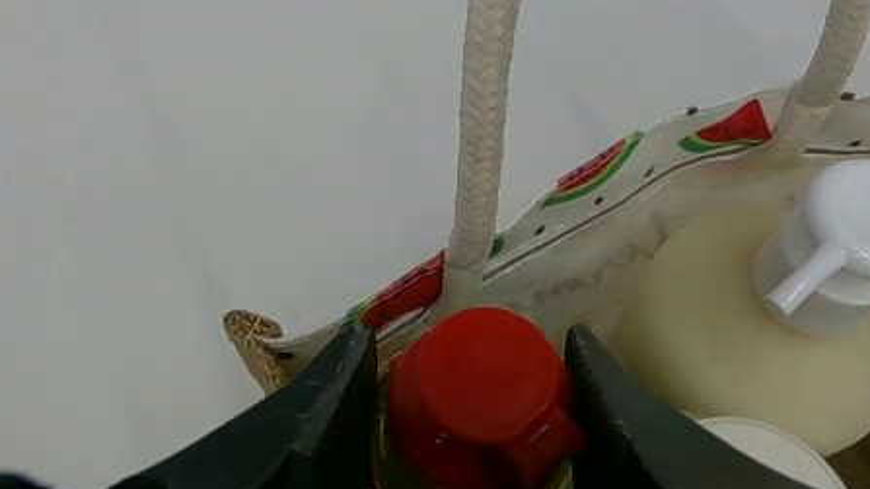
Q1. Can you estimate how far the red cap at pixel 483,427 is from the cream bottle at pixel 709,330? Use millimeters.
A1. The estimated distance from the red cap at pixel 483,427 to the cream bottle at pixel 709,330 is 110 millimeters.

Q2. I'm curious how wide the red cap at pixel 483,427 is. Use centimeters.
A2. The real-world width of the red cap at pixel 483,427 is close to 2.8 centimeters.

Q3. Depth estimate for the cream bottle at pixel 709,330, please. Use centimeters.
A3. The cream bottle at pixel 709,330 is at a depth of 20.1 centimeters.

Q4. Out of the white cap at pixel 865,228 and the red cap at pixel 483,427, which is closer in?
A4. Depth-wise, of the white cap at pixel 865,228 and the red cap at pixel 483,427, the nearer is the red cap.

